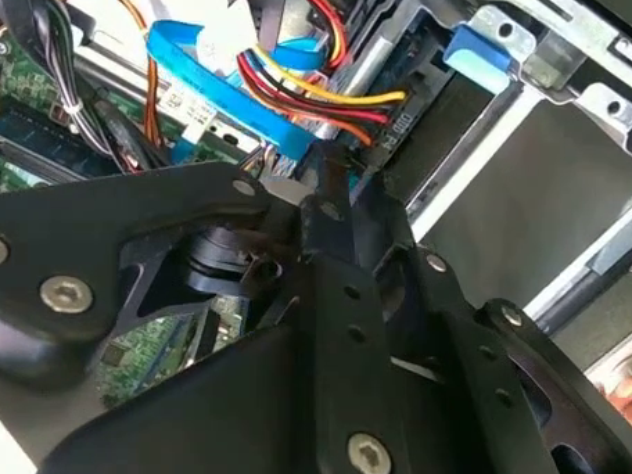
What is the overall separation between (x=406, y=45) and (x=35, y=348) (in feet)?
0.396

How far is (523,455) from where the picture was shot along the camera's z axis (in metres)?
0.075

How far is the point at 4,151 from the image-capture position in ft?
0.978

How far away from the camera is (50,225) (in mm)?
77

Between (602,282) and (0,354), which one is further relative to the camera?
(602,282)

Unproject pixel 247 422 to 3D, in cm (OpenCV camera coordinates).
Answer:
(-0.8, 2.3, 6.9)

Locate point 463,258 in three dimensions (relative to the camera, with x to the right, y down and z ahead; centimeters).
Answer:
(6.9, 1.0, 25.9)

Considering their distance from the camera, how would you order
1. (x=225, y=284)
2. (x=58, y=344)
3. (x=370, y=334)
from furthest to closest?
1. (x=225, y=284)
2. (x=370, y=334)
3. (x=58, y=344)

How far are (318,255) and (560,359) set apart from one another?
0.055 m

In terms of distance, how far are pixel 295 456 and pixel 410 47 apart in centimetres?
11.6

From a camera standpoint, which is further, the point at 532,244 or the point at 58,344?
the point at 532,244

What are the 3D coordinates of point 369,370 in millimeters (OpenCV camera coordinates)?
(7, 18, 76)

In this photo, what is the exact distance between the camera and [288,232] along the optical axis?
0.115m

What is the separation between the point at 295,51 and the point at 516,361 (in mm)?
134

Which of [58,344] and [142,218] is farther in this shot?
[142,218]

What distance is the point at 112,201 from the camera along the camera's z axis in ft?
0.289

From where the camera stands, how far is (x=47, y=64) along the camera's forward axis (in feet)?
0.704

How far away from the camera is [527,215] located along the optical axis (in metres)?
0.220

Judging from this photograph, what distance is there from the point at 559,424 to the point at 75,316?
85 millimetres

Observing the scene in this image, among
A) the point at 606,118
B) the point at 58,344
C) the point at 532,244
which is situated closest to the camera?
the point at 58,344

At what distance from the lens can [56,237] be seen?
0.076 meters

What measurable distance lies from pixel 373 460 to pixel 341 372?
0.042ft

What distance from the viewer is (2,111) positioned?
11.26 inches
